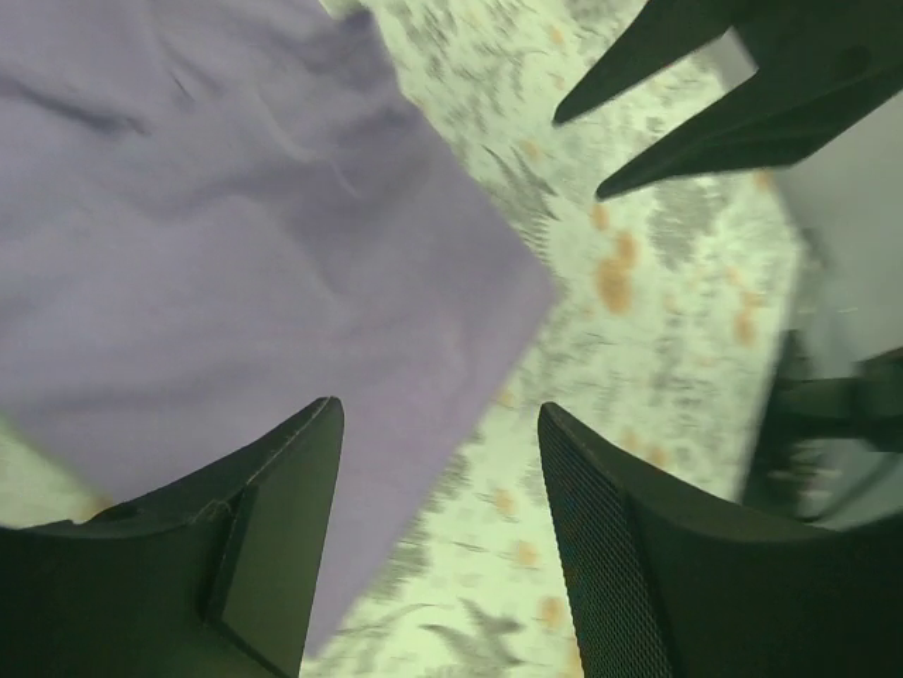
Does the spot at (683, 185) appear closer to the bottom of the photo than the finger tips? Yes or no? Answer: No
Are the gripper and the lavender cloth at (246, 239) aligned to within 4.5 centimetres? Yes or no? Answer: No
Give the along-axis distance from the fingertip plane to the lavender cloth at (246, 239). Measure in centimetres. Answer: 11.6
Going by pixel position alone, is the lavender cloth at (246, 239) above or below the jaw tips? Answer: Above
